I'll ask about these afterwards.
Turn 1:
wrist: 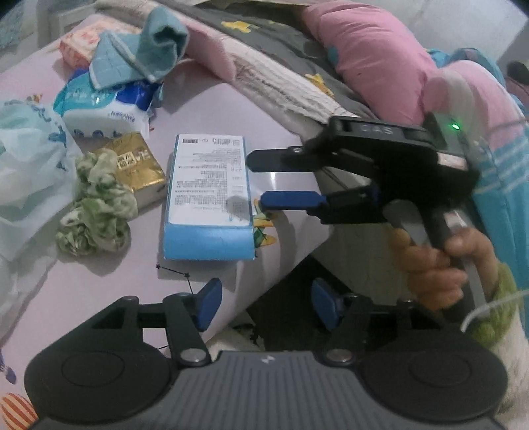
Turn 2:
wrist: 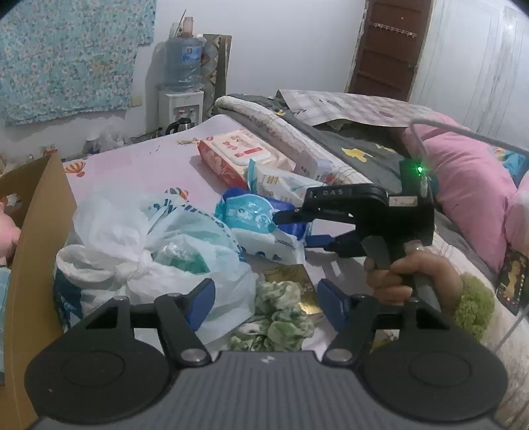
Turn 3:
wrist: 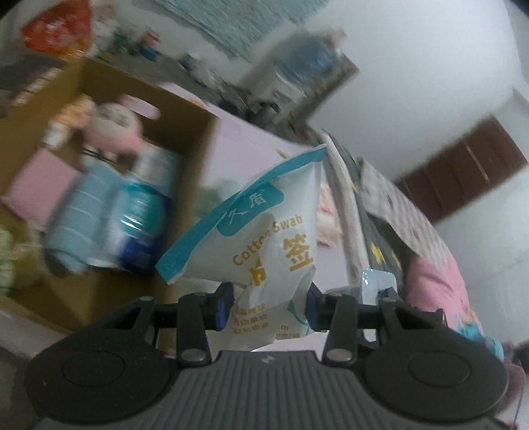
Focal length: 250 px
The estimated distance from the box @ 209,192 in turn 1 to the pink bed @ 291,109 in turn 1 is 7.6 inches.
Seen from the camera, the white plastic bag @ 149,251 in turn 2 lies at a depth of 7.2 inches.
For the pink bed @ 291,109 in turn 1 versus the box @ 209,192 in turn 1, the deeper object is the pink bed.
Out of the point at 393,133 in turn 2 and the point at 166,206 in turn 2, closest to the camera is the point at 166,206 in turn 2.
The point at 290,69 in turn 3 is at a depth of 58.9 inches.
